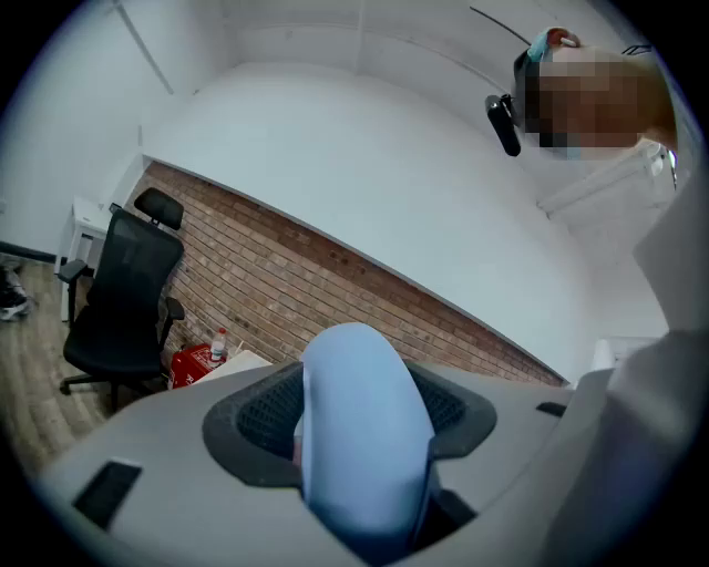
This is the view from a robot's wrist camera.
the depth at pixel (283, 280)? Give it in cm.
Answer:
92.8 cm
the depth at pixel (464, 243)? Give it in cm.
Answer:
96.0 cm
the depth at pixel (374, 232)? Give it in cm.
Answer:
88.2 cm
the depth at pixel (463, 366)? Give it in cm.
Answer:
101.1 cm
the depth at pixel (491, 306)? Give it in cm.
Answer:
94.0 cm
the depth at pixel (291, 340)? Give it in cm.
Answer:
89.7 cm
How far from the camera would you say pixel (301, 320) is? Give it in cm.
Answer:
91.6 cm
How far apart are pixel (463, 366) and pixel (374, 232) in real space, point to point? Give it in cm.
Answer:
111.7 cm
